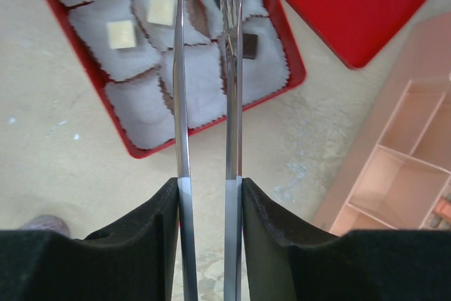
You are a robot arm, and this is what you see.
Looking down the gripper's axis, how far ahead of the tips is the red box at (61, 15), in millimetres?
Looks like 187 mm.
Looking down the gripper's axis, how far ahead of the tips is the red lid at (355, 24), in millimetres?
Looks like 247 mm.
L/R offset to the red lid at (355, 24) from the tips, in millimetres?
Maybe 174 mm right.
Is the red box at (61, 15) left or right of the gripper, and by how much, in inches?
Approximately 5.7 in left.
